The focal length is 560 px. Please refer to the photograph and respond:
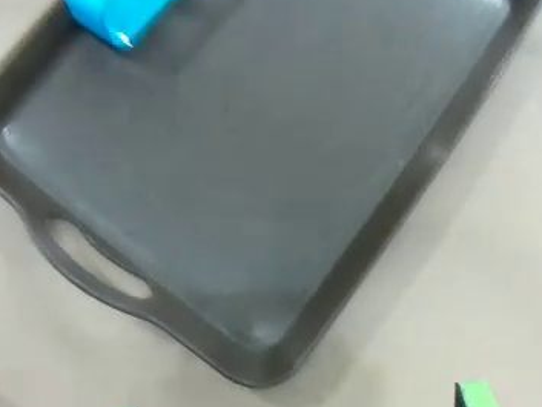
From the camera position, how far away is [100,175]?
0.371 meters

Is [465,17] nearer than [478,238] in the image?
No

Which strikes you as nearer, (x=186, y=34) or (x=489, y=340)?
(x=489, y=340)

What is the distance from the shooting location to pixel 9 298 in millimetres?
353

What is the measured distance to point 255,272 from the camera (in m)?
0.360

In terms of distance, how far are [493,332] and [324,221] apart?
14.2 cm

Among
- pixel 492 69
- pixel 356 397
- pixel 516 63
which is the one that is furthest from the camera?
pixel 516 63

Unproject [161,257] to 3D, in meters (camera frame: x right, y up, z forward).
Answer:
(-0.071, -0.035, 0.360)

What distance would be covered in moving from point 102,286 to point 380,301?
18.0 cm

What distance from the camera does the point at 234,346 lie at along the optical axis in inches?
13.58

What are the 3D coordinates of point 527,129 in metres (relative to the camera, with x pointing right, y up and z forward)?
(0.197, 0.060, 0.397)

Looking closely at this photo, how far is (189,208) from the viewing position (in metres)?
0.368

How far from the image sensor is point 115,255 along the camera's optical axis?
358 millimetres

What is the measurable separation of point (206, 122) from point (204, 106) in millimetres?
12

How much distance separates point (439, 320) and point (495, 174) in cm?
11.5

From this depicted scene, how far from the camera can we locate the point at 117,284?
354mm

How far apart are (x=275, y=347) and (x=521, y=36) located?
0.939 ft

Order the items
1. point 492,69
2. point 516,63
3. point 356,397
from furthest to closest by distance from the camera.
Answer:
point 516,63
point 492,69
point 356,397

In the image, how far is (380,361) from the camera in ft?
1.160

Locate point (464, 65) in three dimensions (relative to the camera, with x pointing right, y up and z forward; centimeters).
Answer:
(14.7, 10.7, 40.1)

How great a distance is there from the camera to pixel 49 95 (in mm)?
384

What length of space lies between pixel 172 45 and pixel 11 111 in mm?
128

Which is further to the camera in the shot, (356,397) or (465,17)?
(465,17)
